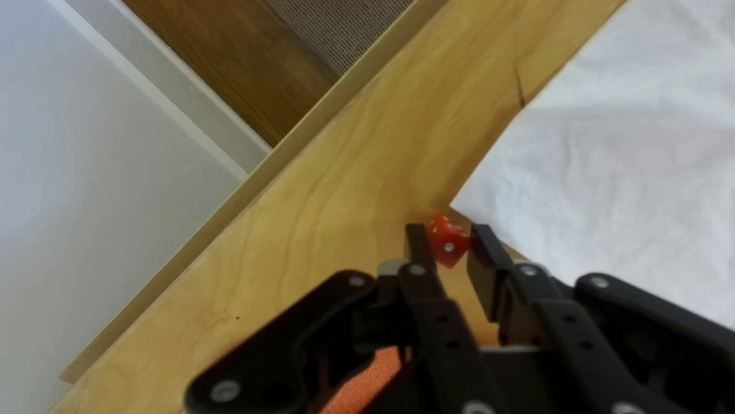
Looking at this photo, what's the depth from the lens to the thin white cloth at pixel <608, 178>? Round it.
17 centimeters

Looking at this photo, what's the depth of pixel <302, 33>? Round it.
89 centimeters

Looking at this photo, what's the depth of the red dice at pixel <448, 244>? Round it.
17 centimeters

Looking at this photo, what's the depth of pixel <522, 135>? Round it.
17 centimeters

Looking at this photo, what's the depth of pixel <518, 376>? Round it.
9 centimeters

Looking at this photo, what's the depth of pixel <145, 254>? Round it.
58 centimeters

